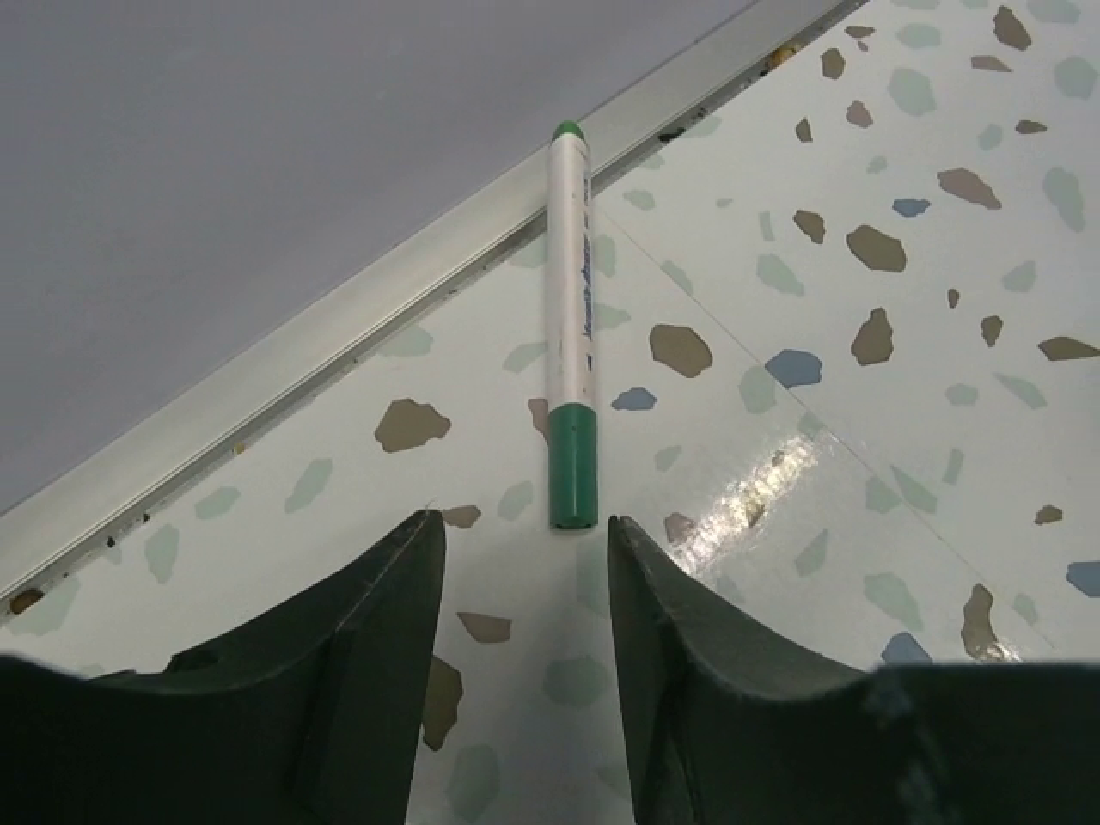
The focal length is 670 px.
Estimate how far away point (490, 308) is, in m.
0.19
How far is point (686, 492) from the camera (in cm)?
17.6
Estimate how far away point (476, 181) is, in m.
0.21
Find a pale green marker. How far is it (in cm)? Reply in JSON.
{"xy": [574, 490], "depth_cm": 16.8}
